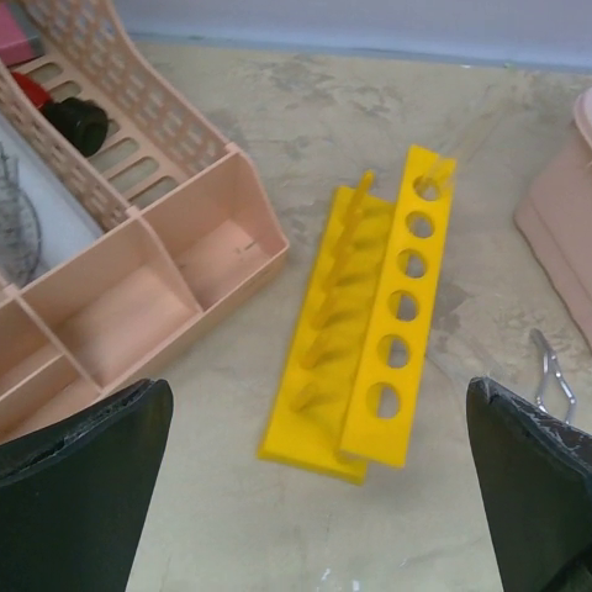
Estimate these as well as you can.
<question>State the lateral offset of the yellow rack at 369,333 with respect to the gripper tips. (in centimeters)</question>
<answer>right 2.3 centimeters</answer>
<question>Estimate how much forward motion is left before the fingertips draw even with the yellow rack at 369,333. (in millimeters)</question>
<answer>about 122 millimeters</answer>
